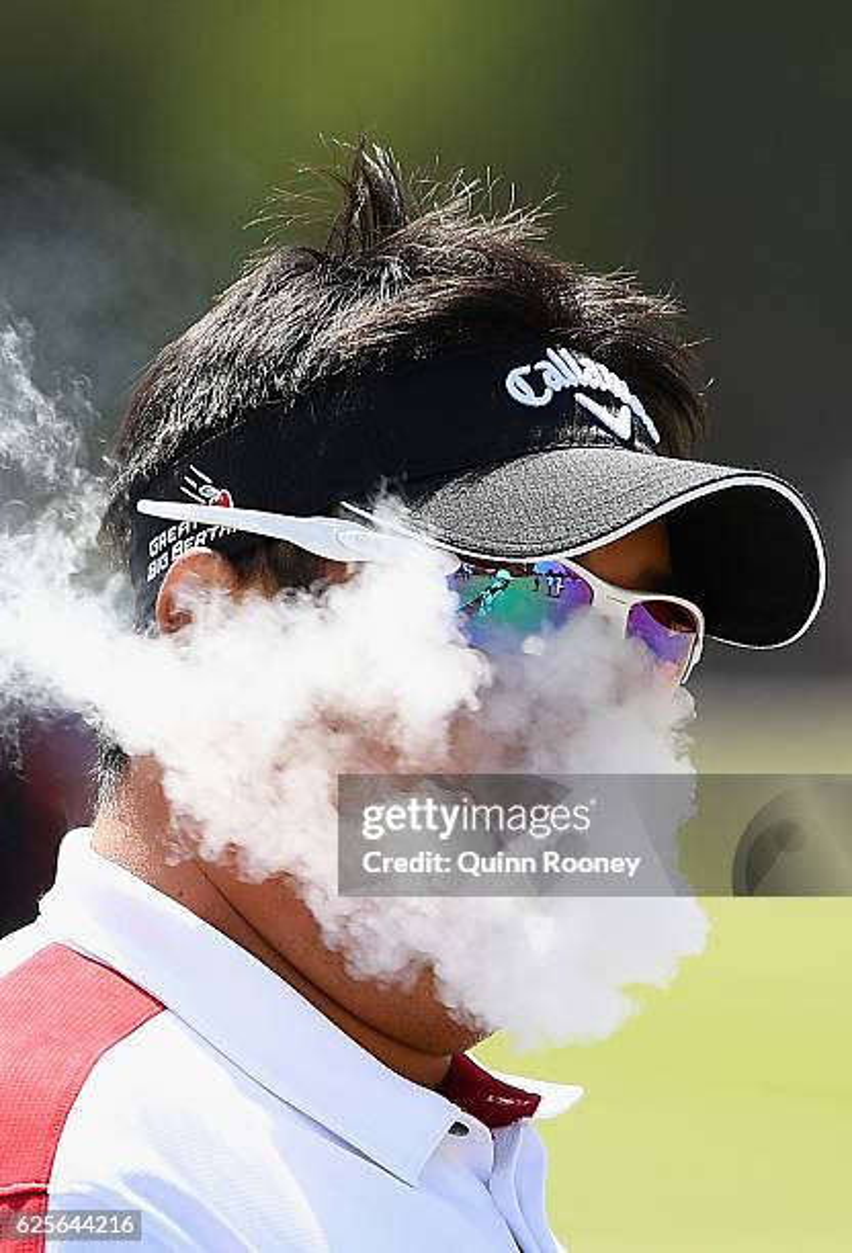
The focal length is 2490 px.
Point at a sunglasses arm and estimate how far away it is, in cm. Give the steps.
Position in the image: (287, 529)
Opposite edges: (138, 502), (410, 551)
Size in pixels = sqrt((410 - 138)**2 + (551 - 502)**2) = 276 px
Actual size ~ 7.7 cm
Distance from the camera = focal length * actual size / size in pixels = 2490 * 7.7 / 276 = 69.5 cm
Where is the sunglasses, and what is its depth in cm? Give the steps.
Position in the image: (486, 586)
Opposite edges: (142, 500), (703, 639)
Size in pixels = sqrt((703 - 142)**2 + (639 - 500)**2) = 578 px
Actual size ~ 16.4 cm
Distance from the camera = focal length * actual size / size in pixels = 2490 * 16.4 / 578 = 70.7 cm
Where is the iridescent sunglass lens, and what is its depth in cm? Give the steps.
Position in the image: (517, 602)
Opposite edges: (459, 609), (592, 592)
Size in pixels = sqrt((592 - 459)**2 + (609 - 592)**2) = 134 px
Actual size ~ 3.8 cm
Distance from the camera = focal length * actual size / size in pixels = 2490 * 3.8 / 134 = 70.6 cm
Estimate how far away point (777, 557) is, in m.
0.780
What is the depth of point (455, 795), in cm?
69.7
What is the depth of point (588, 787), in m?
0.720
